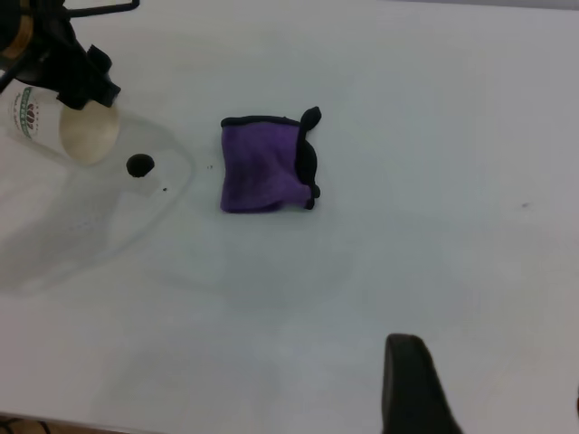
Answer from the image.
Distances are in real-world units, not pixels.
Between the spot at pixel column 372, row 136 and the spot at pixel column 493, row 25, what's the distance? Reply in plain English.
Looks like 23.2 centimetres.
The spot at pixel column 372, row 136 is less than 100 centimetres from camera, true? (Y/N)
Y
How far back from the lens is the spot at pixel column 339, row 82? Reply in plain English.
64.8 centimetres from the camera.
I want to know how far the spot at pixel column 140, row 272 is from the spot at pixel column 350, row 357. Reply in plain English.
21.5 centimetres or so.
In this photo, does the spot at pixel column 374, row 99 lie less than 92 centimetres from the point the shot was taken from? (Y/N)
Y
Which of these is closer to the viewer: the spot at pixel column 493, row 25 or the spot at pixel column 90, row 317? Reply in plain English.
Looks like the spot at pixel column 90, row 317.
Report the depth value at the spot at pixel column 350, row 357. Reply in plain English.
47.8 centimetres.
